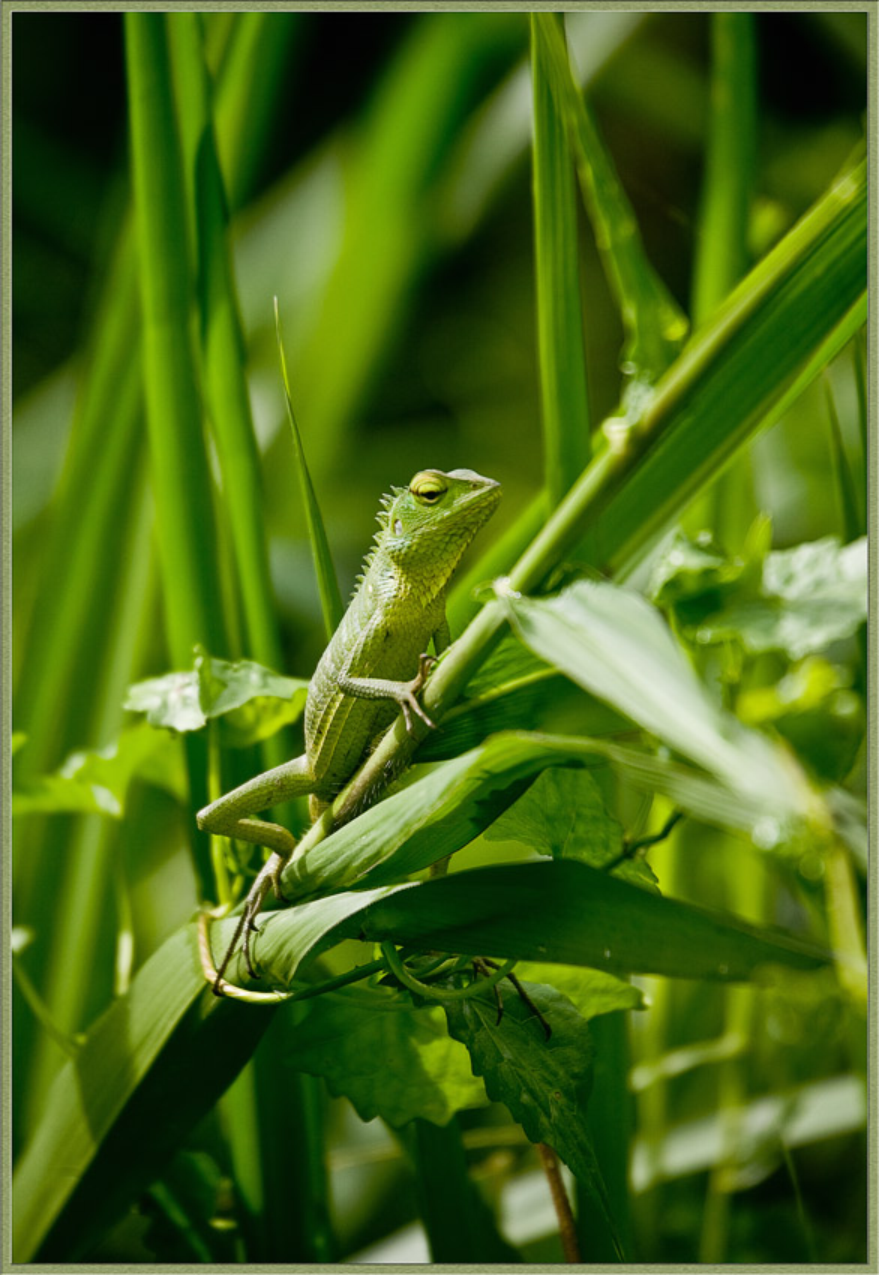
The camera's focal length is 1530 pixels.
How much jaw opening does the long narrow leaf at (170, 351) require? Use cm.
1.2 centimetres

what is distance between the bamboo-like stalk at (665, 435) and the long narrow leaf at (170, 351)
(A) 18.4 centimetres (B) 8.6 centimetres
A

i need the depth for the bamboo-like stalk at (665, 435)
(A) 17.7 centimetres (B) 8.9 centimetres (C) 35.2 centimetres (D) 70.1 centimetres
C

